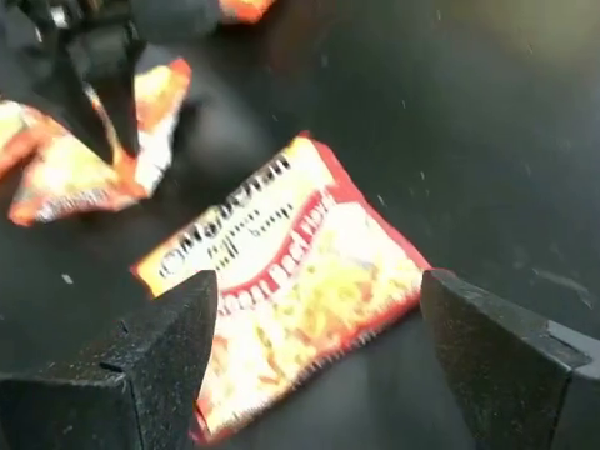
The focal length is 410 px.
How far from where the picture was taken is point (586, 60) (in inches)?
8.91

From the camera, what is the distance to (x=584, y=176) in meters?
0.200

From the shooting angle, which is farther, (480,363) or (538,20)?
(538,20)

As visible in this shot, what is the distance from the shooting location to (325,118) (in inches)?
10.74

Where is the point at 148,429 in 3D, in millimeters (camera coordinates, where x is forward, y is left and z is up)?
(66, 25, -34)

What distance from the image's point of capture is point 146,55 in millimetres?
381

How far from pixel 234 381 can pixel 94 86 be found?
182 mm

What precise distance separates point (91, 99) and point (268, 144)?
4.78 inches

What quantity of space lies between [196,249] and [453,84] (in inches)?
7.17

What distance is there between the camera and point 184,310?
0.262 ft

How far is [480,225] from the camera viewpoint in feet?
0.681

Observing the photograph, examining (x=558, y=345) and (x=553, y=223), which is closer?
(x=558, y=345)

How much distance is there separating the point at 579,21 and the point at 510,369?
9.98 inches

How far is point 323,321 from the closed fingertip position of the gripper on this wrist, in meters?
0.080

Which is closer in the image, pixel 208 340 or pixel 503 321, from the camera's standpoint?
pixel 503 321

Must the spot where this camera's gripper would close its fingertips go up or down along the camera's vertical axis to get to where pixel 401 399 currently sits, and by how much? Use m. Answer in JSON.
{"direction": "down", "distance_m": 0.061}

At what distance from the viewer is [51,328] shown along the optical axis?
277 mm

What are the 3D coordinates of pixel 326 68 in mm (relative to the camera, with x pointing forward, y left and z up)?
(292, -19, 113)

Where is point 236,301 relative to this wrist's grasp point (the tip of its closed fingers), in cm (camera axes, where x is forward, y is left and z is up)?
(9.1, 3.9, -2.0)

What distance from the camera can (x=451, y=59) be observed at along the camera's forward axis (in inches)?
10.15

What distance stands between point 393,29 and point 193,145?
0.167 meters

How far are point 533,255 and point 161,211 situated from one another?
23.0cm

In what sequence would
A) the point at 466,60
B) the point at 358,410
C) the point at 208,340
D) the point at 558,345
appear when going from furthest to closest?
the point at 466,60, the point at 358,410, the point at 208,340, the point at 558,345

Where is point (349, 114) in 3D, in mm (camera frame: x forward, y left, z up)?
(267, -32, 72)

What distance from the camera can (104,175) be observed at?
0.911 feet

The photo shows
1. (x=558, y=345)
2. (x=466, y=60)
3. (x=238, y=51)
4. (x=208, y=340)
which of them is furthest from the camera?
(x=238, y=51)

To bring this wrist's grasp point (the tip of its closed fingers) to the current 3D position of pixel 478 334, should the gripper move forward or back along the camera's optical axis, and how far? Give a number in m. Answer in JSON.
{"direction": "back", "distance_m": 0.028}
